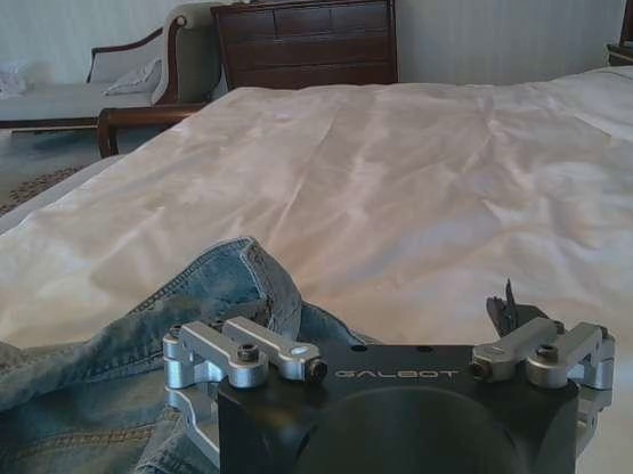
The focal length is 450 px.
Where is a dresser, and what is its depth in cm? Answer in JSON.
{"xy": [313, 40], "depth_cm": 284.8}
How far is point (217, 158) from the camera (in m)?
0.937
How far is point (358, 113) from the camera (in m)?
1.162
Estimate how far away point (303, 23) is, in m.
2.812
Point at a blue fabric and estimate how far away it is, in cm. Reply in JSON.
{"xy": [82, 405], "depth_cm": 38.0}
